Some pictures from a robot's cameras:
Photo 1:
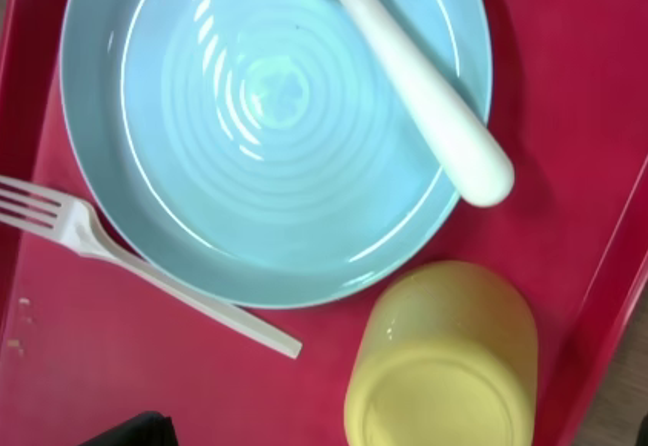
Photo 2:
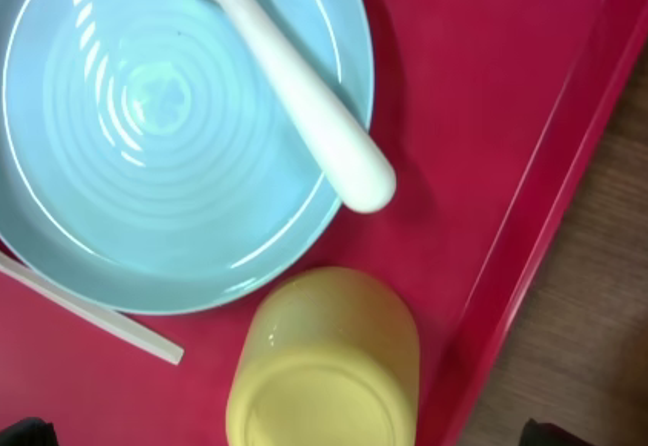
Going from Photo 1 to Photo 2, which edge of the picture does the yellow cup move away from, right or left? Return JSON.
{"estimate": "right"}

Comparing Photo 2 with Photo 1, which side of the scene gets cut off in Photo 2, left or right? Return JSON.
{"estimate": "left"}

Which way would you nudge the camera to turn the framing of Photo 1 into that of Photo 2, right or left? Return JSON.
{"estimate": "right"}

